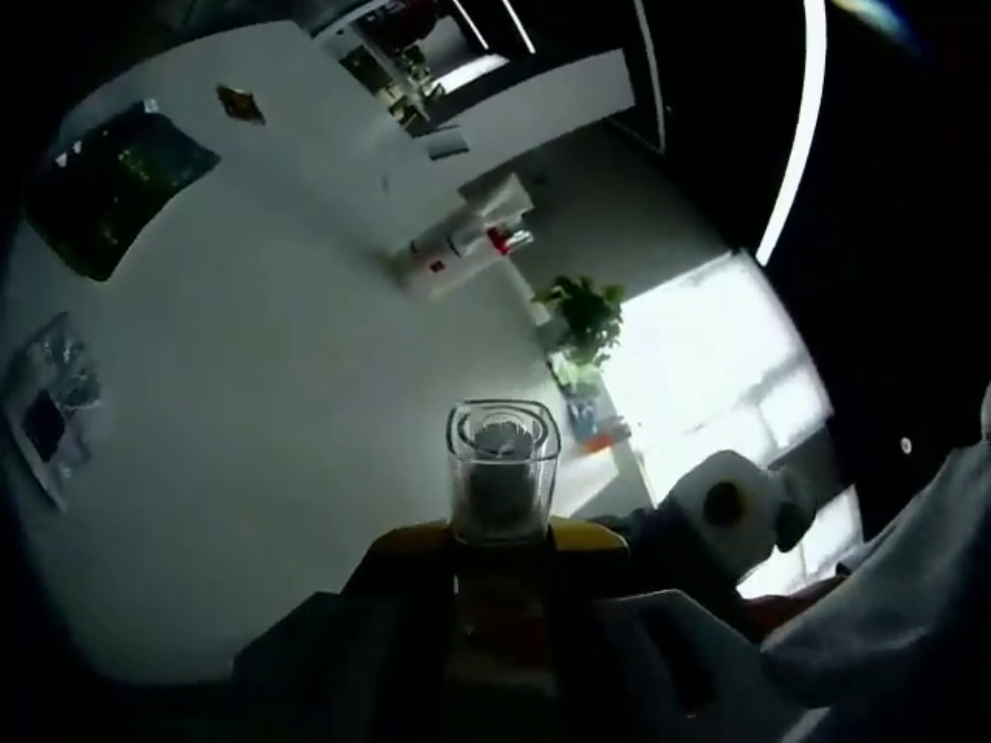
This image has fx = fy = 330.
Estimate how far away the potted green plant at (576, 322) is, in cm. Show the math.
Real size ≈ 34.2 cm
Edges: (574, 363), (579, 278)
Apparent size = √((579 − 574)² + (363 − 278)²) = 85 px
Depth = focal length × real size ÷ apparent size = 330 × 34.2 ÷ 85 = 132.8 cm
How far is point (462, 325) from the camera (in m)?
0.521
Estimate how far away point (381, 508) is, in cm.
20.0
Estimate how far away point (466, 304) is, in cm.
59.6
